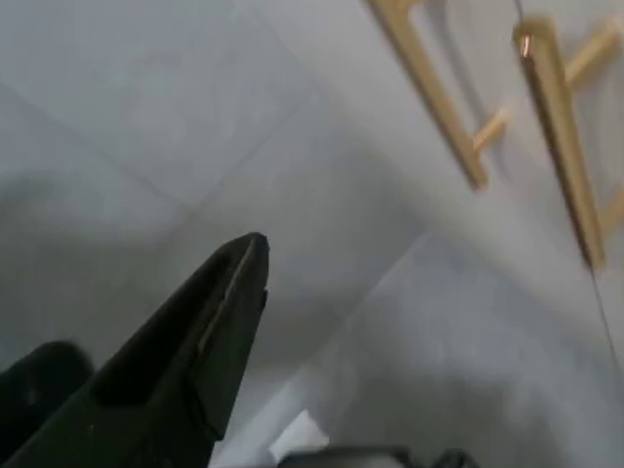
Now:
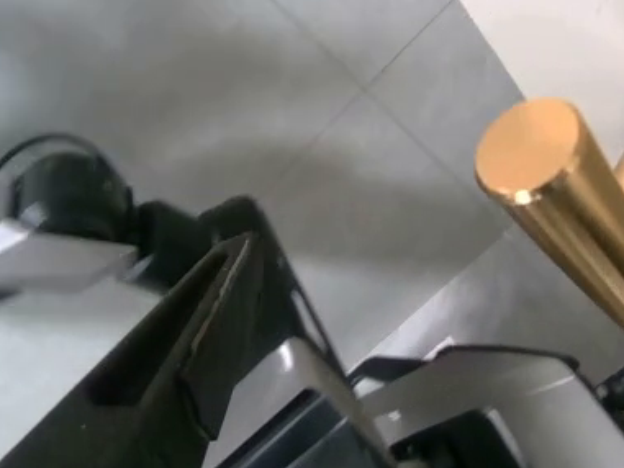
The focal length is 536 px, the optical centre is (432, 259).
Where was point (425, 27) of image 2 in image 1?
[235, 163]
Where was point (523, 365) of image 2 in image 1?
[359, 461]
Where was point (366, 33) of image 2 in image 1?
[177, 174]
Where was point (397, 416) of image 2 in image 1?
out of view
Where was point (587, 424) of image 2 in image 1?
out of view
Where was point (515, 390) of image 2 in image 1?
out of view
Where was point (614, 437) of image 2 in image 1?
out of view
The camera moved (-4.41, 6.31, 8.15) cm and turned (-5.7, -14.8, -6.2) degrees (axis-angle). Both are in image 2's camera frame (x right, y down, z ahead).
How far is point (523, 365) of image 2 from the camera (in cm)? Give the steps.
Same point in image 1: (359, 461)
Lens distortion: small
Corrected for the turn = (359, 461) rotated by (5.7, 14.8, 6.2) degrees = (480, 400)
Shift in x = 480 − 523 = -43 px
Pixels from centre = 480 − 432 = 48 px
Depth = (focal length × move right − pixels from centre × move ahead) / shift = (536 × (-4.41) − 48 × 8.15) / (-43) = (-2363.76 − 391.2) / (-43) = -2754.96 / (-43) = 64.1 cm
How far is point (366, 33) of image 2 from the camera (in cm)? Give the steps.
Same point in image 1: (177, 174)
Lens distortion: small
Corrected for the turn = (177, 174) rotated by (5.7, 14.8, 6.2) degrees = (340, 109)
Shift in y = 109 − 33 = 76 px
Pixels from centre = 109 − 259 = -150 px
Depth = (focal length × move down − pixels from centre × move ahead) / shift = (536 × 6.31 − (-150) × 8.15) / 76 = (3382.16 − (-1222.5)) / 76 = 4604.66 / 76 = 60.6 cm
